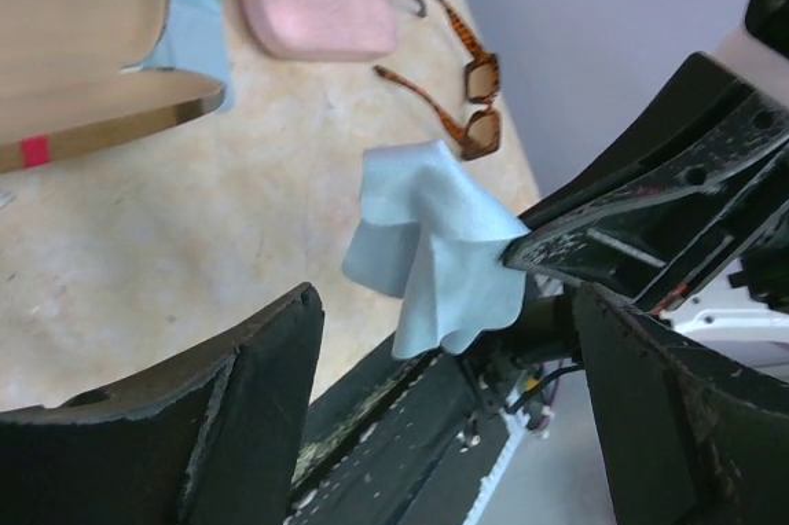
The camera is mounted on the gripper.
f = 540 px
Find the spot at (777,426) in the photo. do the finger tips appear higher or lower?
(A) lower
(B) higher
B
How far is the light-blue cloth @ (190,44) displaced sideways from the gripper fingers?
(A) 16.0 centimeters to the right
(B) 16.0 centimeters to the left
B
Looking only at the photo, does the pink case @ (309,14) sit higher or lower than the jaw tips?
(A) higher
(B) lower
A
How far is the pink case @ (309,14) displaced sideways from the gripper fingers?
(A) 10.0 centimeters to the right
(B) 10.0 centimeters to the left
B
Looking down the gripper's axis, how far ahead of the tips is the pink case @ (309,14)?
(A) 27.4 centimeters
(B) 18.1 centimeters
A
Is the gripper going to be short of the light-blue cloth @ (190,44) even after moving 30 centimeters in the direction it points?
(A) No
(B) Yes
A
